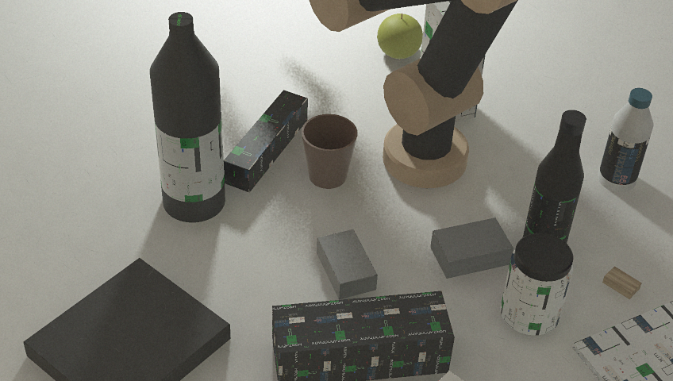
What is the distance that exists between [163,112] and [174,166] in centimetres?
8.9

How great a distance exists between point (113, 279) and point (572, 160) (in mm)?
603

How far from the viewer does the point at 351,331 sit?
1328 millimetres

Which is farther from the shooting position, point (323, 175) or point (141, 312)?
point (323, 175)

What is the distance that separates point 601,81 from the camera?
5.935ft

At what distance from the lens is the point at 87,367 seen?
52.23 inches

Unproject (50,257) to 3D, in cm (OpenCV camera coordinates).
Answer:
(-38.2, 9.0, 149.0)

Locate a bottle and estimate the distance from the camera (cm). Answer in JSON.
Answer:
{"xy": [558, 182], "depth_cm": 141.9}

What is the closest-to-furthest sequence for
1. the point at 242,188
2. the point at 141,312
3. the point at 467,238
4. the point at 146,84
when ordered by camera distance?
the point at 141,312 < the point at 467,238 < the point at 242,188 < the point at 146,84

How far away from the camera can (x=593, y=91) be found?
70.42 inches

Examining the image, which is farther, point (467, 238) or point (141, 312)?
point (467, 238)

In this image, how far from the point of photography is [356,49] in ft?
6.06

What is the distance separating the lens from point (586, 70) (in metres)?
1.83

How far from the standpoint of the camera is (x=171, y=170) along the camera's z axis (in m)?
1.49

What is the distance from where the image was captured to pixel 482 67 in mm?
1663

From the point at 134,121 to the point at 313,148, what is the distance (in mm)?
319

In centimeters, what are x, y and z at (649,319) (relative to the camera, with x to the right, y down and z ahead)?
(40.4, 16.6, 143.7)

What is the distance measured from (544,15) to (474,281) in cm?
64.4
